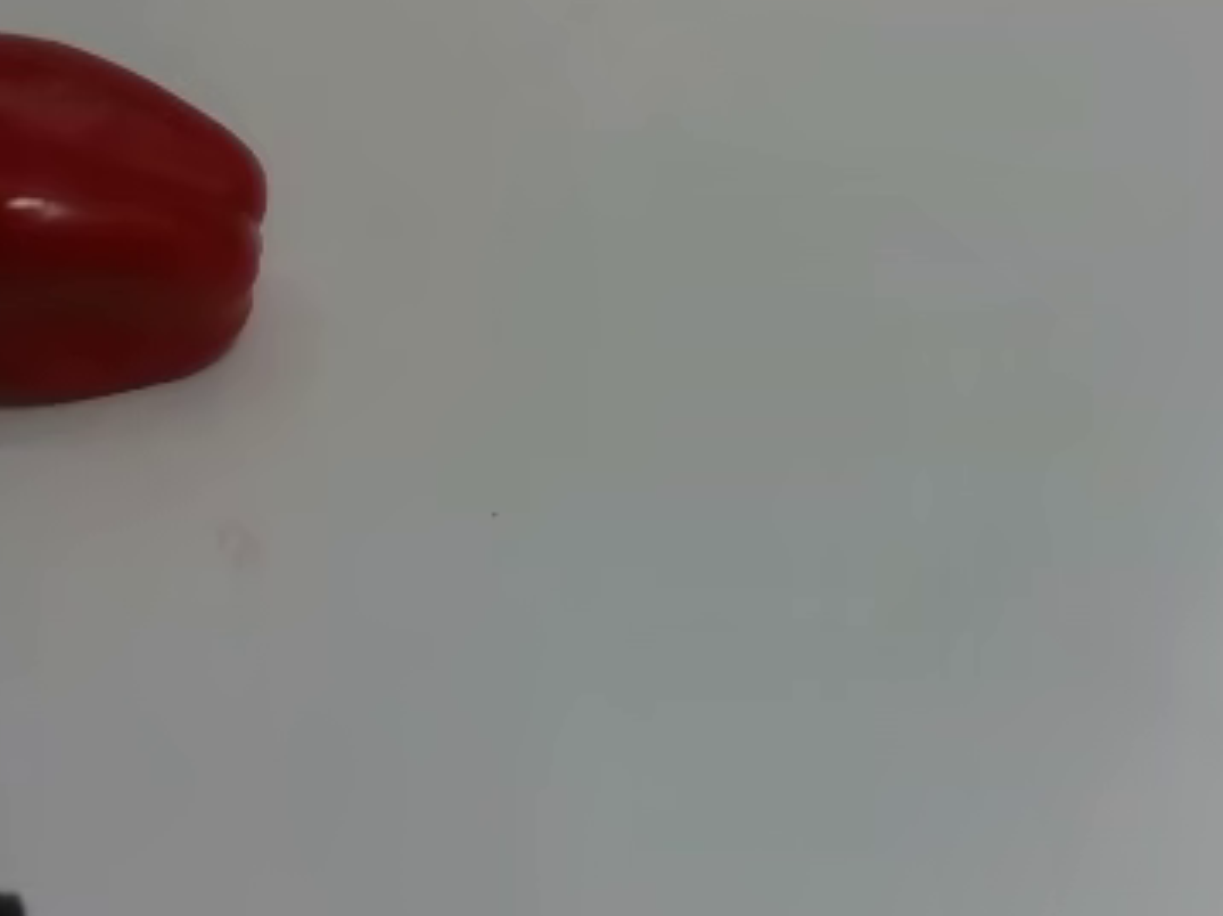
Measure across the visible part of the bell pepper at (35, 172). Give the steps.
Real size ≈ 8.2 cm
Opposite edges: (35, 39), (35, 401)
Size in pixels = 401 − 39 = 362 px
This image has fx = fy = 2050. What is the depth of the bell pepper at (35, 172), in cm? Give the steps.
Depth = focal length × real size / size in pixels = 2050 × 8.2 / 362 = 46.4 cm
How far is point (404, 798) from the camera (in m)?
0.435
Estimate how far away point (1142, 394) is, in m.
0.523
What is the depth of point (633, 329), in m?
0.527
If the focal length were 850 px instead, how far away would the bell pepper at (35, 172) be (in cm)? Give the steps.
Depth = focal length × real size / size in pixels = 850 × 8.2 / 362 = 19.3 cm
